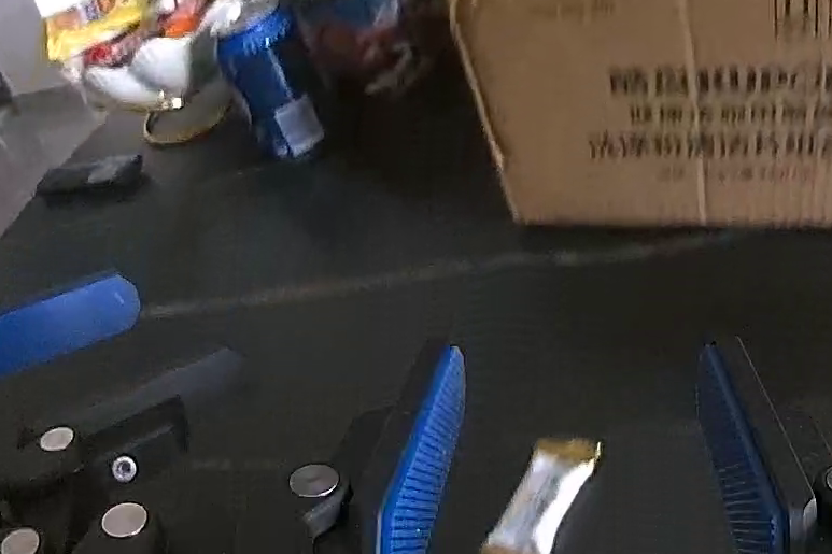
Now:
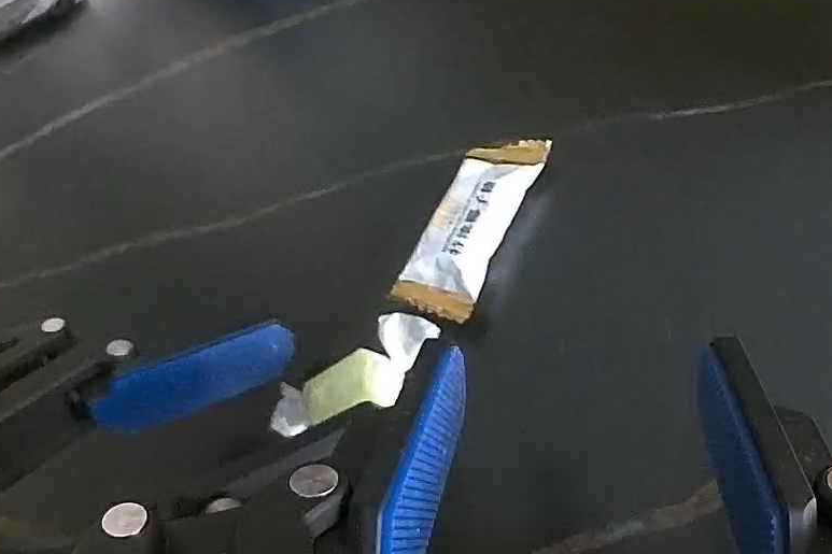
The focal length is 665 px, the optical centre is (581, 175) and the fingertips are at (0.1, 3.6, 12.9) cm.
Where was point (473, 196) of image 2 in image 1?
[544, 486]
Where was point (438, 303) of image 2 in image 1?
out of view
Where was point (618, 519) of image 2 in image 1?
out of view
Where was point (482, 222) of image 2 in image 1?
[552, 508]
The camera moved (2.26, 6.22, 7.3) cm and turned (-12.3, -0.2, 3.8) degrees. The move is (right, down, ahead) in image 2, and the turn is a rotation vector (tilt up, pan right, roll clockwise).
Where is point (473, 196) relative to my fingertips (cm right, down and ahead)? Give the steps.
Same point in image 1: (544, 486)
Lens distortion: too large to triangulate
Depth ≈ 18.0 cm
Right of the camera = (x − centre x) × depth / focal length = (473 − 581) × 18.0 / 665 = -2.9 cm
Down from the camera = (y − centre y) × depth / focal length = (196 − 175) × 18.0 / 665 = 0.6 cm
From the fingertips = (right, down, depth) − fingertips = (-2.9, 0.6, 18.0) − (0.1, 3.6, 12.9) = (-3.0, -3.0, 5.1) cm
Between the fingers? no
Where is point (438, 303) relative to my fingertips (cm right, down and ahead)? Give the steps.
Same point in image 1: out of view, so can't triangulate
Depth ≈ 16.5 cm
Right of the camera = (x − centre x) × depth / focal length = (438 − 581) × 16.5 / 665 = -3.5 cm
Down from the camera = (y − centre y) × depth / focal length = (303 − 175) × 16.5 / 665 = 3.2 cm
From the fingertips = (right, down, depth) − fingertips = (-3.5, 3.2, 16.5) − (0.1, 3.6, 12.9) = (-3.6, -0.4, 3.6) cm
Between the fingers? no
